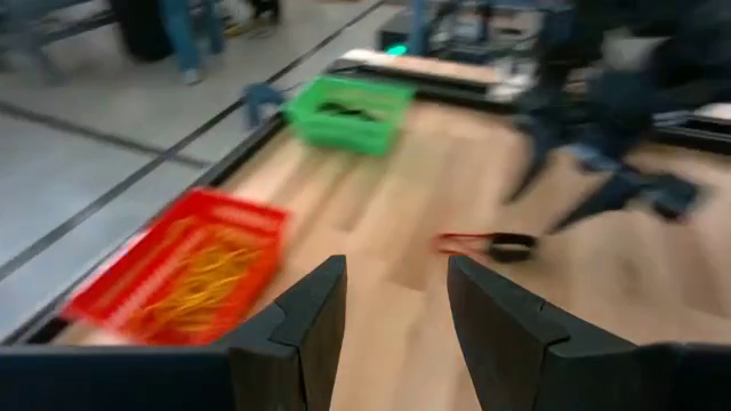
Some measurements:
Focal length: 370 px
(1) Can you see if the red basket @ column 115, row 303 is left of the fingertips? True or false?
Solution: True.
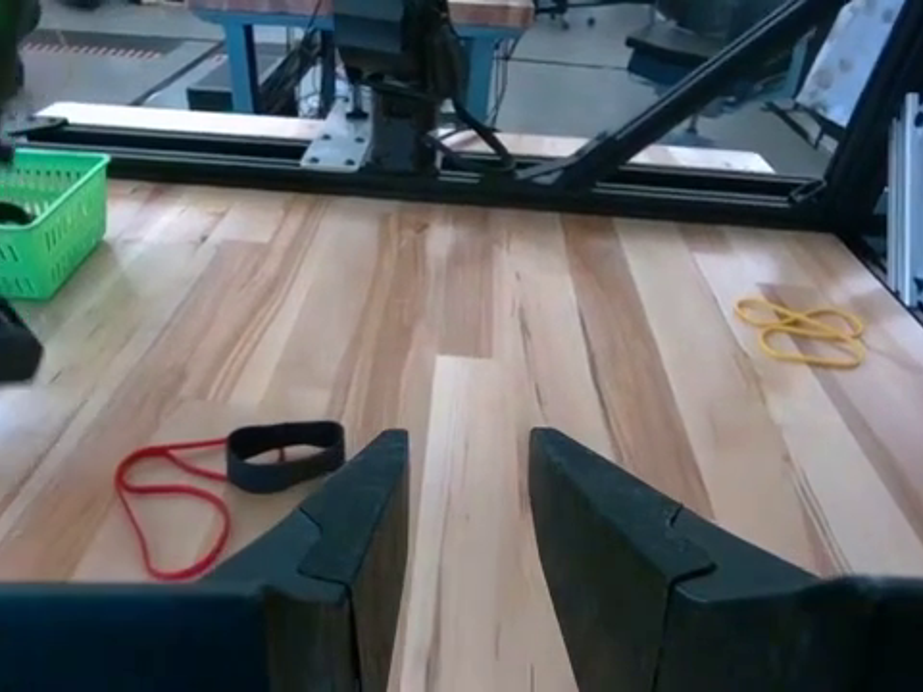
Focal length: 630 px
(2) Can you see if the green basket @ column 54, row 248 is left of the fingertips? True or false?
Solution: True.
